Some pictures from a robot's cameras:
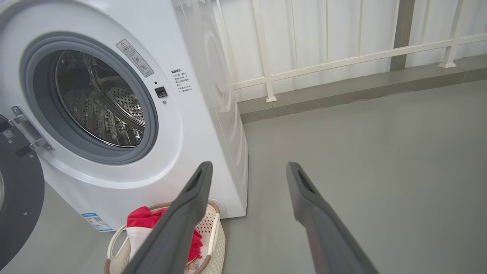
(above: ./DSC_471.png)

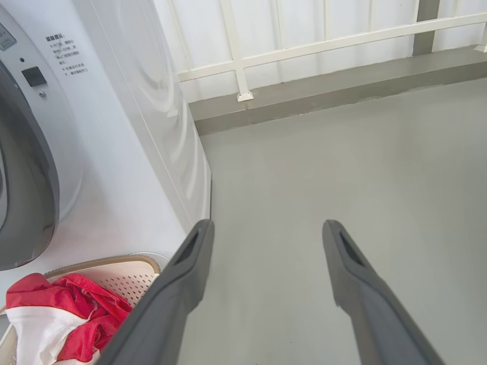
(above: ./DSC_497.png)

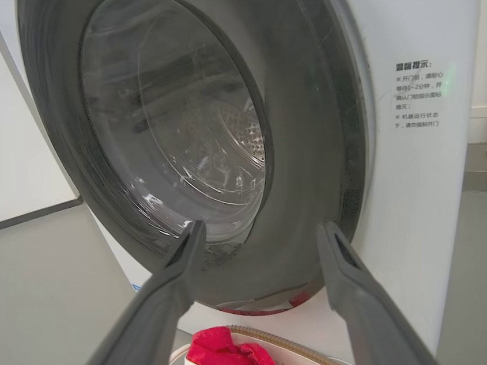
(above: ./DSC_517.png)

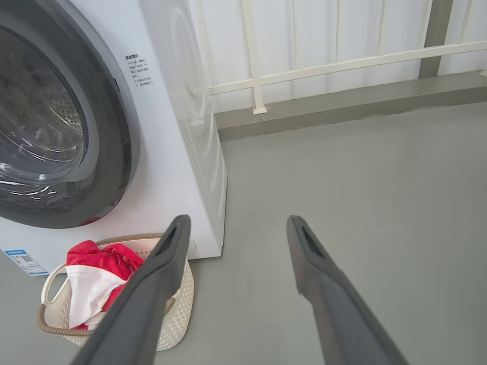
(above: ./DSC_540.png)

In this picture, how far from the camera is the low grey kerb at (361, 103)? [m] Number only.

1.237

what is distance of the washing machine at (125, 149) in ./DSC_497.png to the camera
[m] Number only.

0.417

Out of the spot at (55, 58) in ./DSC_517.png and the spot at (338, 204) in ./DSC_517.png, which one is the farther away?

spot at (55, 58) in ./DSC_517.png

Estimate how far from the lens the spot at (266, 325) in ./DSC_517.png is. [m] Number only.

0.424

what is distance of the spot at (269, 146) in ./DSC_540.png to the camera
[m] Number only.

1.177

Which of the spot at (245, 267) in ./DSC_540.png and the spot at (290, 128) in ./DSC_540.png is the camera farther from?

spot at (290, 128) in ./DSC_540.png

